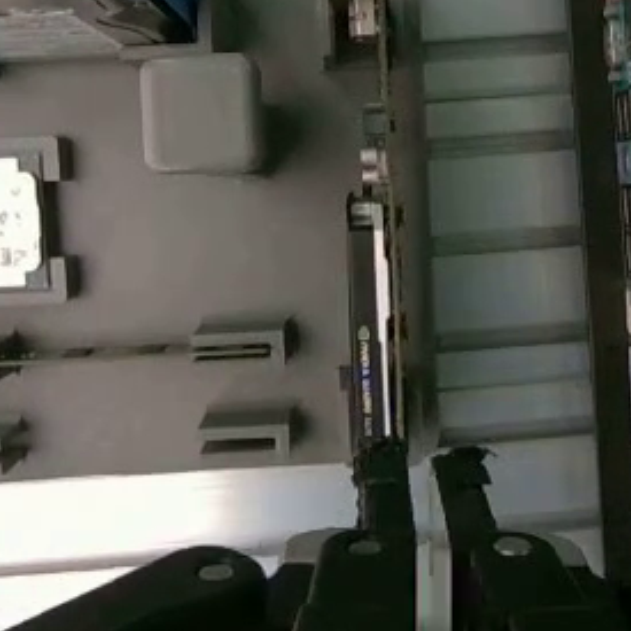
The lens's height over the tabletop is 37.1 cm.
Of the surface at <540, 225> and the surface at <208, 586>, the surface at <540, 225> is lower.
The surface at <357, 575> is 27.5 cm above the tabletop.
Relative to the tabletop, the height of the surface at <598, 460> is 1.5 cm.
